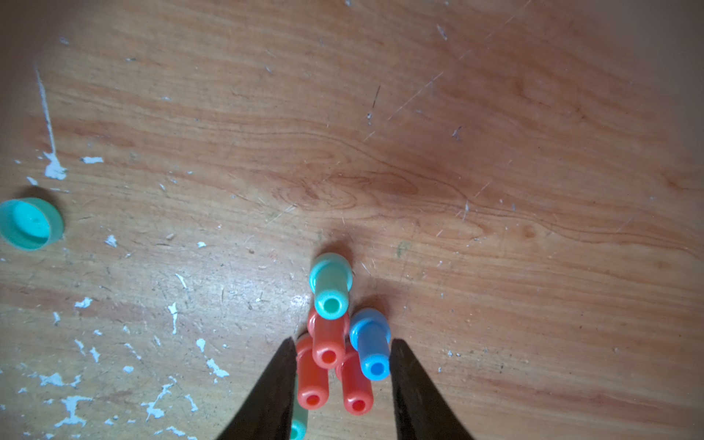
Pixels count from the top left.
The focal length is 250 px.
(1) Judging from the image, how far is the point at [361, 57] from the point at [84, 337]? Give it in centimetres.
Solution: 23.2
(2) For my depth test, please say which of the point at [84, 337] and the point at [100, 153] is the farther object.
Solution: point at [84, 337]
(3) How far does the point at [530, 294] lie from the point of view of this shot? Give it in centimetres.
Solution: 17.3
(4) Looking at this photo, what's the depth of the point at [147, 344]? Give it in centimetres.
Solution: 16.1
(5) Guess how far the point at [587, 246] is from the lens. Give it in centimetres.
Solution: 16.7
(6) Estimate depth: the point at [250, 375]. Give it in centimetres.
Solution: 17.2
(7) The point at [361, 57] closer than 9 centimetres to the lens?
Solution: no
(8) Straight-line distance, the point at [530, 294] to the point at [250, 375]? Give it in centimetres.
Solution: 20.3
